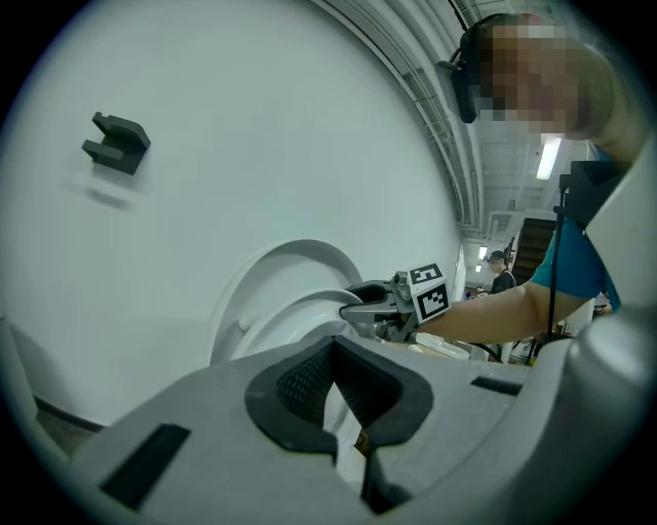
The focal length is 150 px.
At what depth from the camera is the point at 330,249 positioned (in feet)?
1.059

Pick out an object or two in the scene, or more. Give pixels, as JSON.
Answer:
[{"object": "seat", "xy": [298, 312]}, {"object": "dark bracket", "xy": [117, 145]}]

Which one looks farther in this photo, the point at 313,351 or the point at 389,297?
the point at 389,297

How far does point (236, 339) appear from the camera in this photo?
20.4cm

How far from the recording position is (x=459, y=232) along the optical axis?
2735 mm

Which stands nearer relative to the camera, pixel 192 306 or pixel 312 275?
pixel 192 306

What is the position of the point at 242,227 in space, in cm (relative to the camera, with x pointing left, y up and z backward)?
(15.7, 6.2, -25.9)

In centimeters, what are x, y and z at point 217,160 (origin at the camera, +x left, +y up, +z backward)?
(20.2, 18.3, -21.5)

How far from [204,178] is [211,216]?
2.77 inches

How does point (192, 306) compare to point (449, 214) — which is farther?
point (449, 214)

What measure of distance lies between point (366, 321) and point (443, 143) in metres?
2.106

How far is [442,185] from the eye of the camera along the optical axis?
149.6 cm

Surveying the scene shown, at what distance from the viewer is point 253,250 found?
0.271 m

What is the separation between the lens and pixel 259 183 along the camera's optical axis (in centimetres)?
27.4

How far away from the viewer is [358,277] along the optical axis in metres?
0.377

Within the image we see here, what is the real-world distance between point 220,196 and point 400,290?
1.188 feet

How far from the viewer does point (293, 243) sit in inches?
10.22

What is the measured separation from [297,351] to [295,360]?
0.47 inches
